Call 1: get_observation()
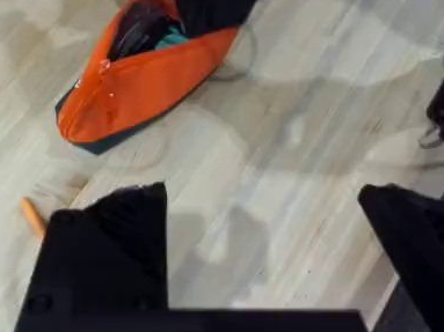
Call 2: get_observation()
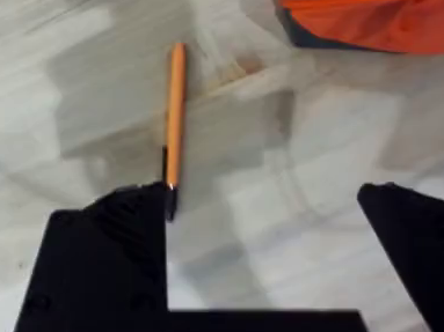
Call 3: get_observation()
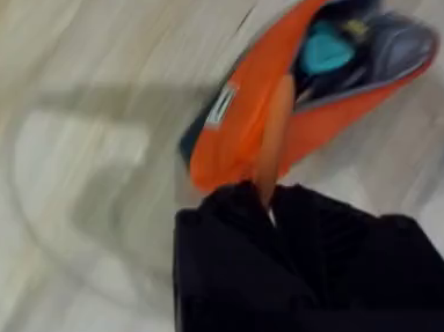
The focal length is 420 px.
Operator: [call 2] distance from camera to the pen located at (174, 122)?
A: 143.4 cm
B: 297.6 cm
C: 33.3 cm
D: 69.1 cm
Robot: C: 33.3 cm
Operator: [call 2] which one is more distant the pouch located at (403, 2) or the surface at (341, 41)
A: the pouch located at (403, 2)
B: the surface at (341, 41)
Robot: B: the surface at (341, 41)
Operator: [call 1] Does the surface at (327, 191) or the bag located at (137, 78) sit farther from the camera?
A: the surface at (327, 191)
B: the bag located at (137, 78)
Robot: A: the surface at (327, 191)
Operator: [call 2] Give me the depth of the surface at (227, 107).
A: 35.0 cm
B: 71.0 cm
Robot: A: 35.0 cm
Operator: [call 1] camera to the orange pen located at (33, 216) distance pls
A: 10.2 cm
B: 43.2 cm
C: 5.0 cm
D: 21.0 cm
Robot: B: 43.2 cm
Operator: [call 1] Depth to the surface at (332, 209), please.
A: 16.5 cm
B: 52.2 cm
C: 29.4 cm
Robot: B: 52.2 cm
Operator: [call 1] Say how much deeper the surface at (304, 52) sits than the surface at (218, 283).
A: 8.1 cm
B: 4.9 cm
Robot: A: 8.1 cm
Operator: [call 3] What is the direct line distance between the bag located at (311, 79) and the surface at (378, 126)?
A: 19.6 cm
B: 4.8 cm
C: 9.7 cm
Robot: C: 9.7 cm
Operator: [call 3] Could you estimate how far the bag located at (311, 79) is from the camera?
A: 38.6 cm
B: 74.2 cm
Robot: A: 38.6 cm
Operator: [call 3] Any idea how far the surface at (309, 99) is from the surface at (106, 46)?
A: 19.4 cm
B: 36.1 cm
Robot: A: 19.4 cm
